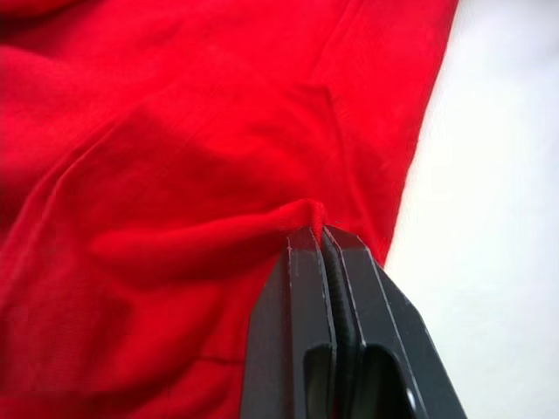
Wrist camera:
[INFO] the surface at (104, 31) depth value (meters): 0.121
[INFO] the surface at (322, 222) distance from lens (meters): 0.095
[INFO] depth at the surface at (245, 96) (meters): 0.112
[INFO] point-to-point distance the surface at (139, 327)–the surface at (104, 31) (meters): 0.103
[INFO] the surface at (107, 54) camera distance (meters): 0.114
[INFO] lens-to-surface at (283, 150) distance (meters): 0.109
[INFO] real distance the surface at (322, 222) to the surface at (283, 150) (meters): 0.028
